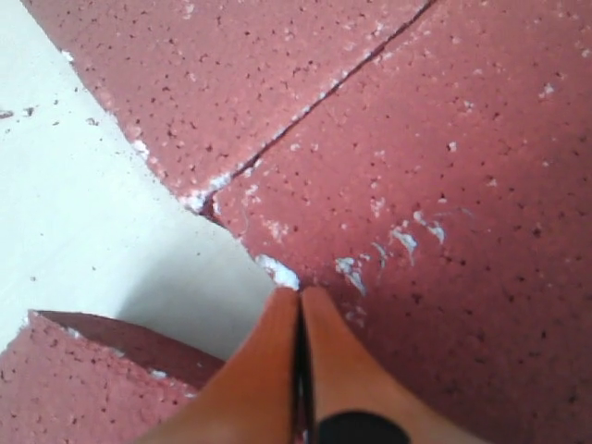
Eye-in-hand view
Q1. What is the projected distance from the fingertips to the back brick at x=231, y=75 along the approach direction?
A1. 5 cm

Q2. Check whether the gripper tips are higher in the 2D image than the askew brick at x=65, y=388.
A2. Yes

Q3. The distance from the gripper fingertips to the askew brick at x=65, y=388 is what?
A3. 7 cm

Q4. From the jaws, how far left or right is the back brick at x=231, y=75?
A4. Left: 2 cm

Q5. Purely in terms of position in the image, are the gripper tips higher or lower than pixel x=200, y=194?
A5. Lower

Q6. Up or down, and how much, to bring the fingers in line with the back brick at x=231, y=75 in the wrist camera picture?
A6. Up: 6 cm

